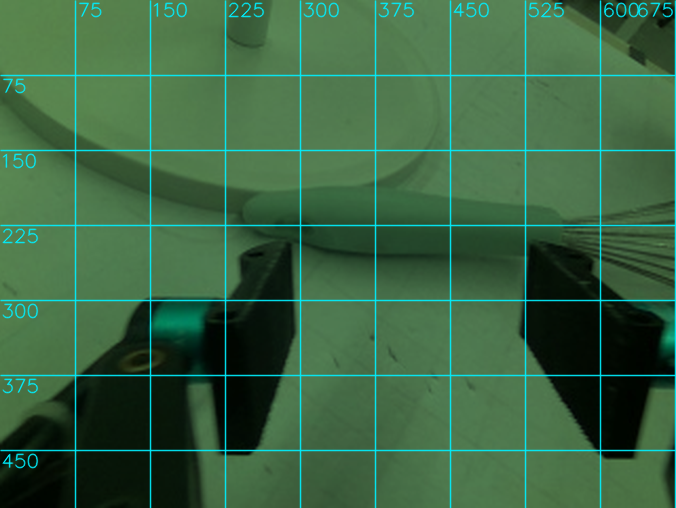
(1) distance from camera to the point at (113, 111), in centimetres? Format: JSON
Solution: {"value_cm": 17.2}
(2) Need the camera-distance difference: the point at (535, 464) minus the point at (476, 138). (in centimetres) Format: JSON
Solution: {"value_cm": -10.8}
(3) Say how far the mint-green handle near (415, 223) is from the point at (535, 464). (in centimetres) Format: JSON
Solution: {"value_cm": 9.3}
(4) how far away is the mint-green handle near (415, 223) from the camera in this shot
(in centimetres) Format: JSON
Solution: {"value_cm": 17.1}
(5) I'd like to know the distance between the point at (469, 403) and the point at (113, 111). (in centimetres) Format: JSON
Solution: {"value_cm": 16.6}
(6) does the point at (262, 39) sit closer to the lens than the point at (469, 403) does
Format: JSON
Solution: {"value": false}
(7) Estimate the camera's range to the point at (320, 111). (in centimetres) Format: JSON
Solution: {"value_cm": 21.0}
